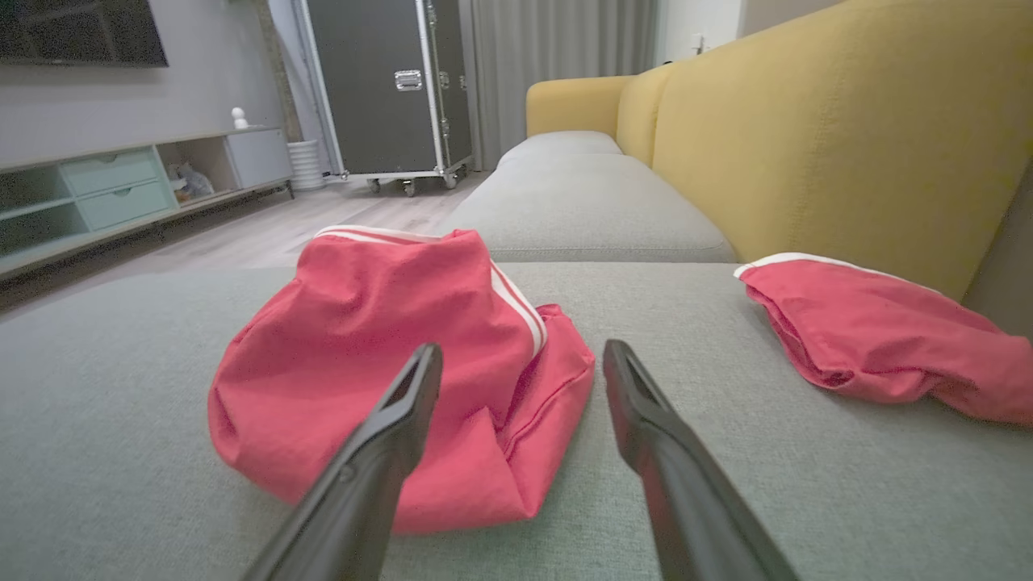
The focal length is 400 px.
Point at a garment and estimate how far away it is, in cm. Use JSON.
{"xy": [389, 291], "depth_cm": 20.5}
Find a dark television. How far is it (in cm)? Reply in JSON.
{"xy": [113, 21], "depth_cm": 187.9}
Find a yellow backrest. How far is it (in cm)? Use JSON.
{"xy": [844, 126], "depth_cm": 50.3}
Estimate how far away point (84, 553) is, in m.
0.18
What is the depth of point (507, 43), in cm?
319.5
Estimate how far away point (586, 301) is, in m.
0.37
